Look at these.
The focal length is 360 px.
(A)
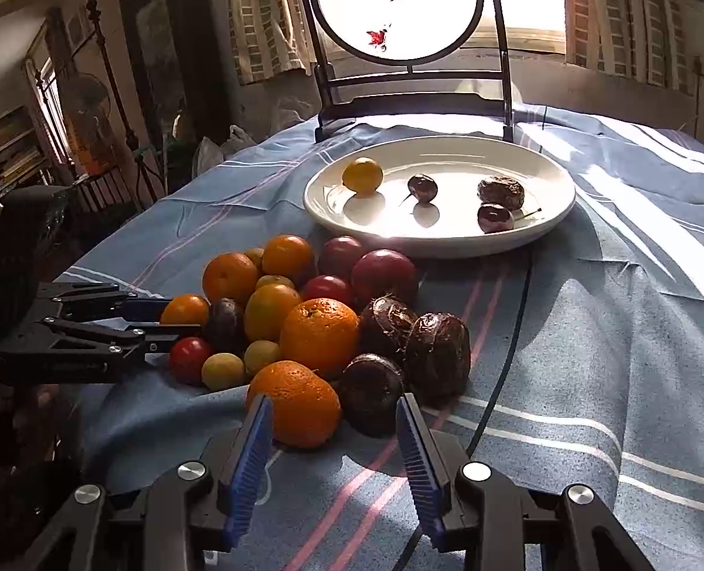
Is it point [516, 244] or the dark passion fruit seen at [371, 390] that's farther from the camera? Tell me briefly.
Point [516, 244] is more distant.
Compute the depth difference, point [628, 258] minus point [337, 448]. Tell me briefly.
The gap is 6.0cm.
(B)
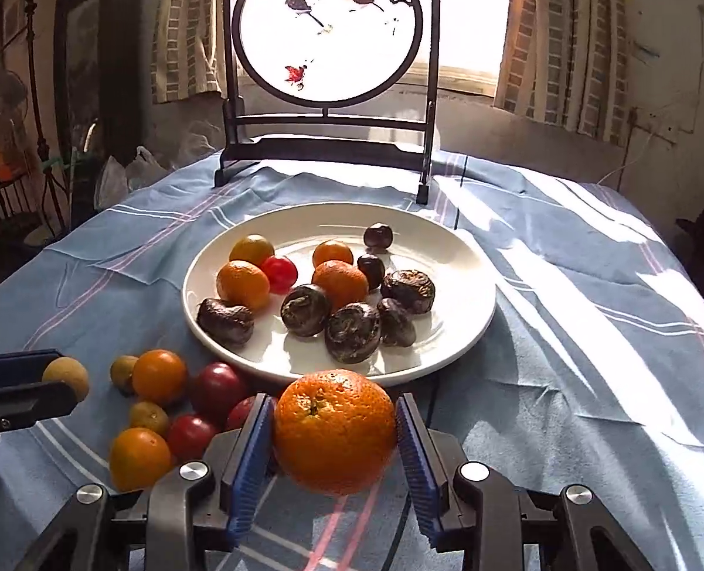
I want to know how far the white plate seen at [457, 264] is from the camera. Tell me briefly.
About 33.3cm.
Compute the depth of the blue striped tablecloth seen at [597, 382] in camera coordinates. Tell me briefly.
That's 23.4cm.
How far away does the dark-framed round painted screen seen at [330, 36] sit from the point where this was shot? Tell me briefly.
Around 47.8cm.
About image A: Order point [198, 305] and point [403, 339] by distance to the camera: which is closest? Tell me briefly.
That would be point [403, 339].
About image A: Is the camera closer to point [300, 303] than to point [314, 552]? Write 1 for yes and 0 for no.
0
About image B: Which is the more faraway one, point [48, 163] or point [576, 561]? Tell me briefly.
Point [48, 163], it's more distant.
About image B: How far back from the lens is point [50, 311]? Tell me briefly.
I'd estimate 28.4cm.
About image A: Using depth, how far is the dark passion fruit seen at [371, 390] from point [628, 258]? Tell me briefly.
My estimate is 22.1cm.
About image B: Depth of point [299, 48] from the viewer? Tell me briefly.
Its depth is about 49.3cm.
